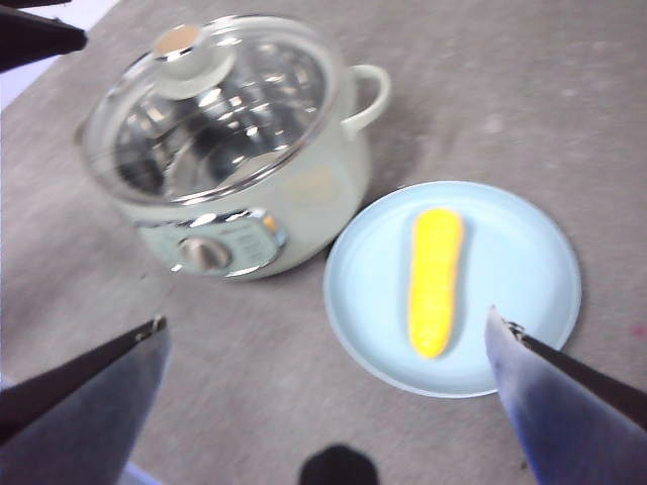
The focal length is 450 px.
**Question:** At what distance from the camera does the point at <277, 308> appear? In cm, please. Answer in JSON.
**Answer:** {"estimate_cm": 42.5}

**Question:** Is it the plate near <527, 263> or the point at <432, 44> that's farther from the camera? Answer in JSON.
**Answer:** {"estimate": "point at <432, 44>"}

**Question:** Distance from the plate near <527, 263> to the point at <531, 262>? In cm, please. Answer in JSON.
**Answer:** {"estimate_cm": 0.3}

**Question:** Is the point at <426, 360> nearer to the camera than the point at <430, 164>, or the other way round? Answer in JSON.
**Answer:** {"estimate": "point at <426, 360>"}

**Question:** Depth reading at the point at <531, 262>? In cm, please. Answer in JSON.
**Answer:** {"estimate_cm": 38.6}

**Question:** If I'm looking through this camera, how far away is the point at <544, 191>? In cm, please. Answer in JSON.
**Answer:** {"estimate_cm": 42.8}

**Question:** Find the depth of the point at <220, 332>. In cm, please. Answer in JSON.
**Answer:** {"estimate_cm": 42.4}

